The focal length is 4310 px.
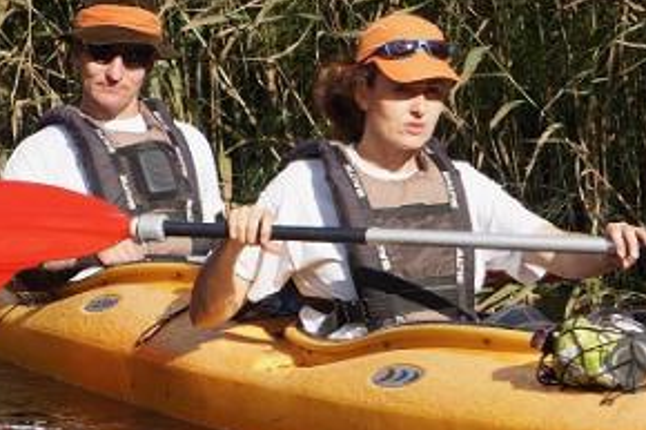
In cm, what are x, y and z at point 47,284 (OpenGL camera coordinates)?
(-79, -20, -1229)

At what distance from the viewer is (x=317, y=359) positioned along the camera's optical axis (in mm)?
10189

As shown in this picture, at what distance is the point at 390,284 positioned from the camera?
1011 cm

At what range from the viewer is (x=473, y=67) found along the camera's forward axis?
12206 mm

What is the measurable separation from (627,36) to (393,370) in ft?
8.78

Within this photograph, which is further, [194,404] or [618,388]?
[194,404]

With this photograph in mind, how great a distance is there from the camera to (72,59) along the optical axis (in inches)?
546

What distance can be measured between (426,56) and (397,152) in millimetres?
357

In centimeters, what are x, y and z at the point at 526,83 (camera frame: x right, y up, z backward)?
(60, 39, -1272)

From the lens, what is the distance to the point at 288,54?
43.4 ft

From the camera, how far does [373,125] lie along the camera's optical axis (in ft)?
32.7

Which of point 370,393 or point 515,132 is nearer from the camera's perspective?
point 370,393

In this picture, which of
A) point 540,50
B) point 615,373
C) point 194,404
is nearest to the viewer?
point 615,373

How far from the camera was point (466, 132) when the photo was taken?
509 inches

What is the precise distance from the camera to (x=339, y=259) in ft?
33.5

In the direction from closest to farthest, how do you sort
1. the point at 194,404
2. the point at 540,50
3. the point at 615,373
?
1. the point at 615,373
2. the point at 194,404
3. the point at 540,50

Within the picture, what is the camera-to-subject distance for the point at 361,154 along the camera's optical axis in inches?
399

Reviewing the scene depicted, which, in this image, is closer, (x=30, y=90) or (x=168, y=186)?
(x=168, y=186)

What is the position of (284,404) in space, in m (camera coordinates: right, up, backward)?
(-0.09, -0.45, -10.14)

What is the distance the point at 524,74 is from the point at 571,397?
380cm

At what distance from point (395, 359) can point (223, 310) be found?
1.69 ft

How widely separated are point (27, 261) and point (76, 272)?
4.83ft

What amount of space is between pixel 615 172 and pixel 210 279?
2.89m
